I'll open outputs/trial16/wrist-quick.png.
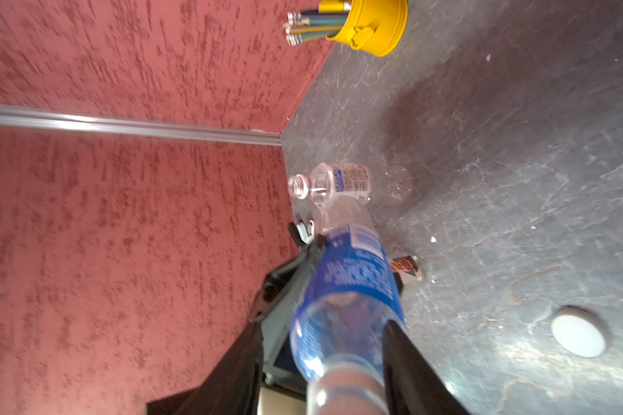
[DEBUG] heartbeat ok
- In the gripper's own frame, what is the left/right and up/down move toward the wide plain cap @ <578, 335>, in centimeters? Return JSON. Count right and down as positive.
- {"right_cm": 26.0, "down_cm": 12.8}
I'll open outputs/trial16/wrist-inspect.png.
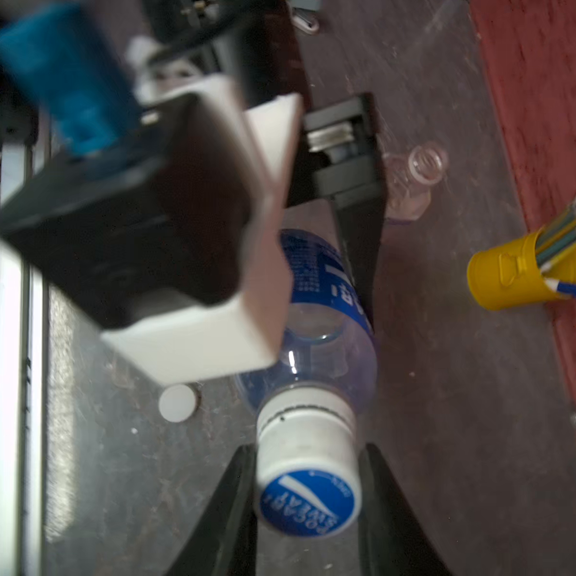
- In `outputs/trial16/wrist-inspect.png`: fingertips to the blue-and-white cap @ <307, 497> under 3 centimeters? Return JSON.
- {"result": true}
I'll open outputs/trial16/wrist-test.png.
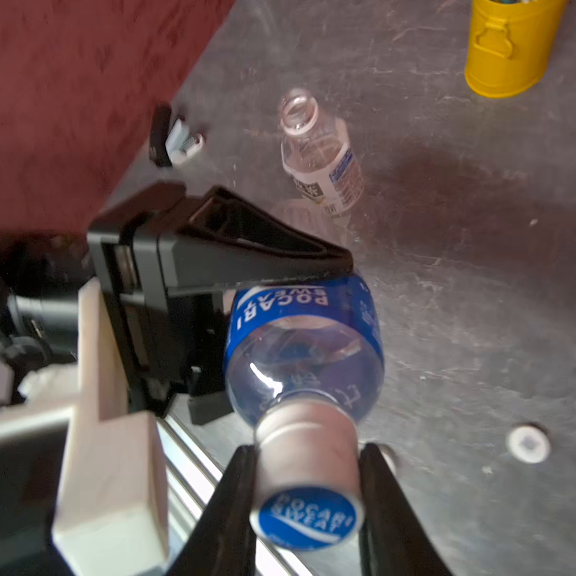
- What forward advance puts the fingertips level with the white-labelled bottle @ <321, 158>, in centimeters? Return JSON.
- {"result_cm": 21.9}
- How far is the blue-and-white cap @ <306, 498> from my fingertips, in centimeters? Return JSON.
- {"result_cm": 1.8}
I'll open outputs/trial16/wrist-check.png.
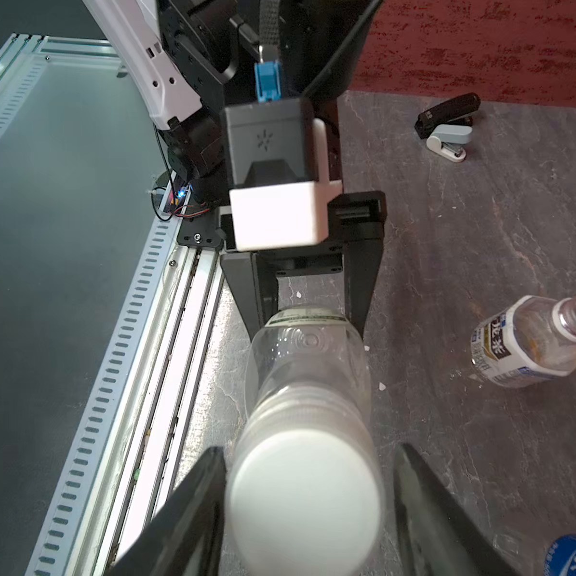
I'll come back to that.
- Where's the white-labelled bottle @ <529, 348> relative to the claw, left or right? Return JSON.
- {"result": "right"}
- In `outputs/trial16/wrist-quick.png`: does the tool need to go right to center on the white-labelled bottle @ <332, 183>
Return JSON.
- {"result": true}
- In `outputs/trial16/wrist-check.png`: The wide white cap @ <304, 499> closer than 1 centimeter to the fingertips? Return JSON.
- {"result": false}
